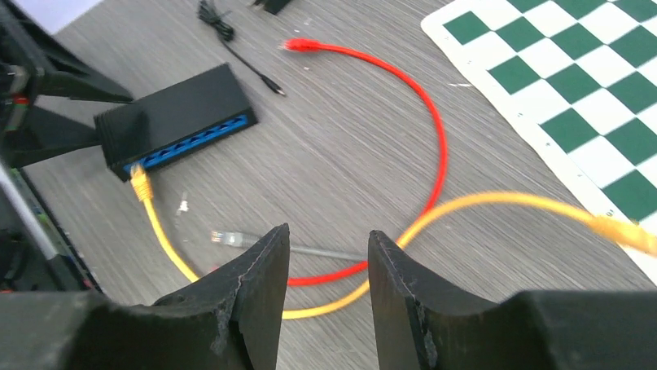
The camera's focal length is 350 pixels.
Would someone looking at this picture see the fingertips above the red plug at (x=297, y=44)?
no

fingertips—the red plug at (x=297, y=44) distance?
29.6 centimeters

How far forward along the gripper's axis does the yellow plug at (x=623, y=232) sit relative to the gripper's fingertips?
7.0 centimeters

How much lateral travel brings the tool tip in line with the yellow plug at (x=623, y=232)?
23.1 centimeters to the right

